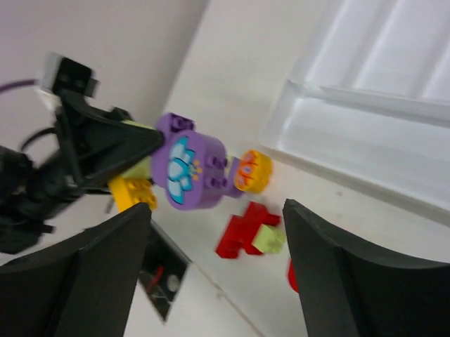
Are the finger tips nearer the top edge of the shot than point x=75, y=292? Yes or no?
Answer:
Yes.
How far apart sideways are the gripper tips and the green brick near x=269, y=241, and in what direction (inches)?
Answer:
Probably 2.4 inches right.
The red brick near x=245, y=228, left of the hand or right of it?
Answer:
For the red brick near x=245, y=228, it's right.
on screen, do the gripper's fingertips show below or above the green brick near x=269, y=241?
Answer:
The gripper's fingertips appear above the green brick near x=269, y=241 in the image.
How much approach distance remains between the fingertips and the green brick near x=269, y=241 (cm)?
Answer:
The green brick near x=269, y=241 is 7.8 centimeters ahead.
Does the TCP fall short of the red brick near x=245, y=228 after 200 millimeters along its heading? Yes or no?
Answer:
no
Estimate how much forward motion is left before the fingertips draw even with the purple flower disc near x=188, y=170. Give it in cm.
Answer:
5.6 centimeters forward.
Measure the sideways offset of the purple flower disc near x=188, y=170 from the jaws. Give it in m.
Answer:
0.023 meters left or so.
